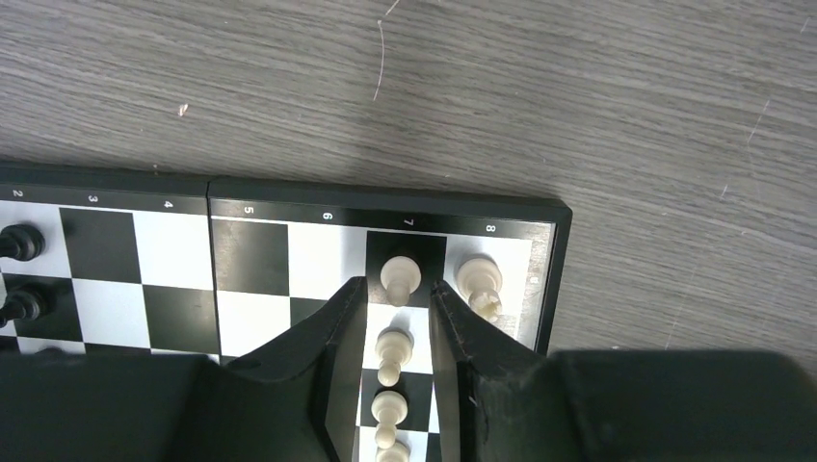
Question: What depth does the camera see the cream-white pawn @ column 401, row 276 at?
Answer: 163 mm

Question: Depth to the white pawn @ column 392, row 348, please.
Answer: 171 mm

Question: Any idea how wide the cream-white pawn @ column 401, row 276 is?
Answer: 15 mm

